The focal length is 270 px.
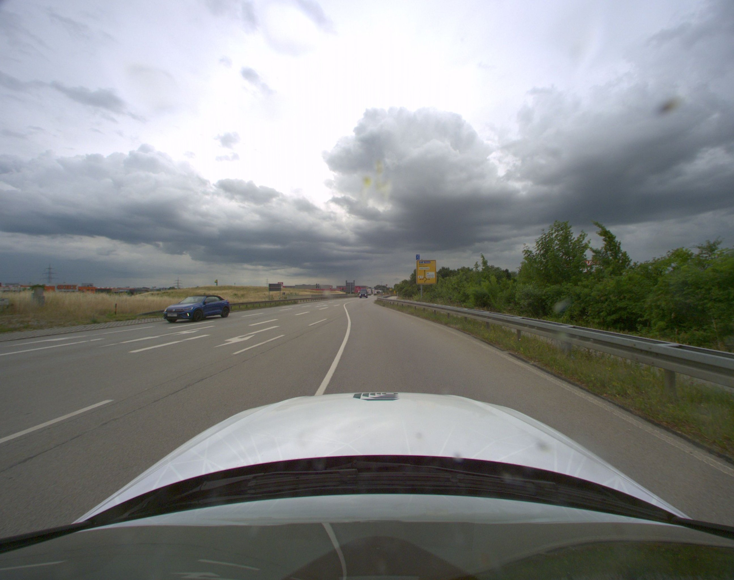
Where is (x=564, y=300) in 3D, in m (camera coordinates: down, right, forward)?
(0.52, 7.95, 11.37)

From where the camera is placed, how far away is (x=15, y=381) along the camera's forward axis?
5.02m

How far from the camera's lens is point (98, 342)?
9463 mm

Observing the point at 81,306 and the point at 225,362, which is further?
the point at 81,306

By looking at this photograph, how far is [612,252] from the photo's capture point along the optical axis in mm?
11199

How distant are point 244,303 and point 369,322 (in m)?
18.3

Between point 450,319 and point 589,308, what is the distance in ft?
16.6

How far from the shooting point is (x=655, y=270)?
8712mm

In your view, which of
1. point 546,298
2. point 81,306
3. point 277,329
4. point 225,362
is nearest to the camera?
point 225,362

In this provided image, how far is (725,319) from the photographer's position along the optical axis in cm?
633

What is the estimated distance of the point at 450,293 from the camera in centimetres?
2568

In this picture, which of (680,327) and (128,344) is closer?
(680,327)

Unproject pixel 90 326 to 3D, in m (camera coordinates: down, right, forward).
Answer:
(1.98, -14.64, 14.25)

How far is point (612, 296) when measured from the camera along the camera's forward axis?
930 centimetres

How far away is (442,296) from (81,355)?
25.2m

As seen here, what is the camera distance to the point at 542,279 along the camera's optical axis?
14409mm

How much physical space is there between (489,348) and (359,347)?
3395 millimetres

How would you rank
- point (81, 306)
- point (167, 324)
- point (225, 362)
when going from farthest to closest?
point (81, 306) > point (167, 324) > point (225, 362)

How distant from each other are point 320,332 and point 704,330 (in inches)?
429

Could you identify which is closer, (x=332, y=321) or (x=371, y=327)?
(x=371, y=327)

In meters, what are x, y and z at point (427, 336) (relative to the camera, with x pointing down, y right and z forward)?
(1.57, 1.84, 9.08)

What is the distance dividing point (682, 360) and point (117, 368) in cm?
965

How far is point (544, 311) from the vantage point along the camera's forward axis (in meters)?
13.6
